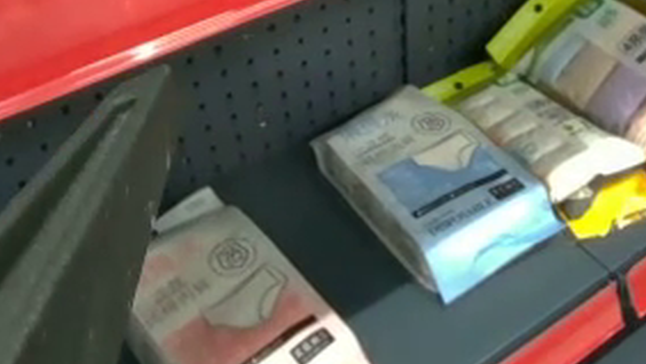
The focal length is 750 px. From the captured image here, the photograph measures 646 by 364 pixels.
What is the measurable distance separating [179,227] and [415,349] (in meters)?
0.217

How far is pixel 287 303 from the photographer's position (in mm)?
560

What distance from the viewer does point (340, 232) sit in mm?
651

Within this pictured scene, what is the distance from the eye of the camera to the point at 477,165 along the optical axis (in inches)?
24.75

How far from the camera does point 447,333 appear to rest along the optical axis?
0.576m

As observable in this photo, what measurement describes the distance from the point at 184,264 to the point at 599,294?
33.1 centimetres

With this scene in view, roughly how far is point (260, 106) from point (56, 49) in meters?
0.507

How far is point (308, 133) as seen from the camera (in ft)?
2.428

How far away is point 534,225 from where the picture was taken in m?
0.604

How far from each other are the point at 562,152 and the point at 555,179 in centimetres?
3.0

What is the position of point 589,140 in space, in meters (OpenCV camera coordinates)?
(0.235, -0.036, 0.632)

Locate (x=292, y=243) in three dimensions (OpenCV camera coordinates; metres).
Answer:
(-0.025, 0.052, 0.647)

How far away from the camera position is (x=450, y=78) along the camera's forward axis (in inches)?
30.30

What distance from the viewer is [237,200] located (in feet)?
2.259

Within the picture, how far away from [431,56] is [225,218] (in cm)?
28.5

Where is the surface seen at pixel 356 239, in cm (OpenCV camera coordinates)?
(3.0, 4.9, 64.4)

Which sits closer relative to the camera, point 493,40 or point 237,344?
point 237,344

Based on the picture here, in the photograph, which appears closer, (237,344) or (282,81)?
(237,344)

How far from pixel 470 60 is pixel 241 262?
1.175ft

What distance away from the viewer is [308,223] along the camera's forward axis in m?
0.660

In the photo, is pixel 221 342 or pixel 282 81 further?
pixel 282 81
